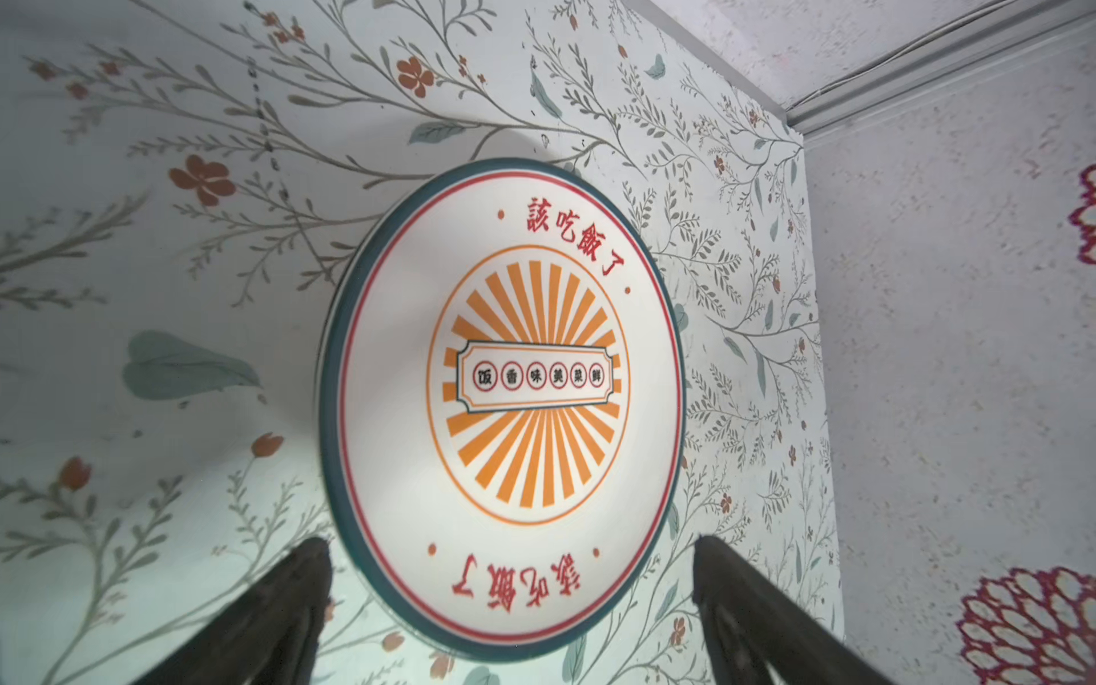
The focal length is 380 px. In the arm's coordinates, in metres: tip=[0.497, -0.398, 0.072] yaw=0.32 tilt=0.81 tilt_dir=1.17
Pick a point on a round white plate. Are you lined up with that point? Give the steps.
Round white plate: pixel (504, 380)
Spot straight below the gripper: (432, 510)
Error right in the picture: about 0.030 m
Error up in the picture: about 0.043 m
Picture right, in the arm's axes = (cos(yaw), sin(yaw)) = (cos(0.32), sin(0.32)) = (0.949, 0.315)
Picture up, in the arm's axes = (-sin(yaw), cos(yaw)) = (-0.315, 0.949)
Move = error right * picture right + error up * picture up = 0.030 * (0.949, 0.315) + 0.043 * (-0.315, 0.949) = (0.015, 0.050) m
Goal = tip + move = (0.497, -0.398) + (0.015, 0.050) = (0.512, -0.348) m
Length of the move = sqrt(0.015^2 + 0.050^2) = 0.052 m
Lined up (within 0.02 m)? 0.052 >= 0.02, so no
